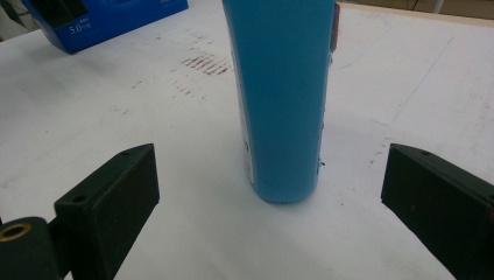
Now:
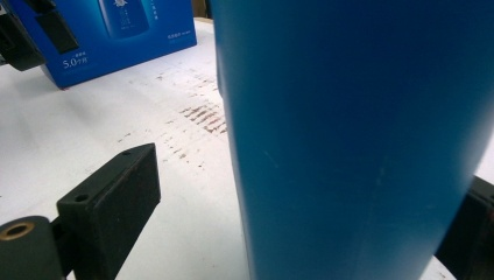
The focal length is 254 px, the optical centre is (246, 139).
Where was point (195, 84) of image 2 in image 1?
[191, 40]
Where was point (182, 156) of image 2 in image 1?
[187, 93]
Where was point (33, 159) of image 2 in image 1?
[64, 105]
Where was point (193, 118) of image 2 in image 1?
[193, 66]
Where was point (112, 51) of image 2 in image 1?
[112, 17]
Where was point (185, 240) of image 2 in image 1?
[198, 143]
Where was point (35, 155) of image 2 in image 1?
[65, 103]
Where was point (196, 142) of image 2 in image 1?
[198, 83]
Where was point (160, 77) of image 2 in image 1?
[158, 37]
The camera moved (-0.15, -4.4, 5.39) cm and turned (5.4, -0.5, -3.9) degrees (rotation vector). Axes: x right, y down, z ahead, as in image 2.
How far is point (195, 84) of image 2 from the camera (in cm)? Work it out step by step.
Same point in image 1: (191, 40)
Lens distortion: small
Without the rotation = (191, 40) rotated by (-5.4, 0.5, 3.9) degrees = (201, 64)
Parallax in y = 64 − 84 = -20 px
Pixels from centre = 64 − 139 = -75 px
Depth = (focal length × move down − pixels from centre × move ahead) / parallax = (254 × (-4.4) − (-75) × 5.39) / (-20) = (-1117.6 − (-404.25)) / (-20) = -713.35 / (-20) = 35.7 cm
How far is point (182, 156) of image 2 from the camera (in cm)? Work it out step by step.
Same point in image 1: (187, 93)
Lens distortion: small
Without the rotation = (187, 93) rotated by (-5.4, 0.5, 3.9) degrees = (192, 114)
Parallax in y = 114 − 156 = -42 px
Pixels from centre = 114 − 139 = -25 px
Depth = (focal length × move down − pixels from centre × move ahead) / parallax = (254 × (-4.4) − (-25) × 5.39) / (-42) = (-1117.6 − (-134.75)) / (-42) = -982.85 / (-42) = 23.4 cm
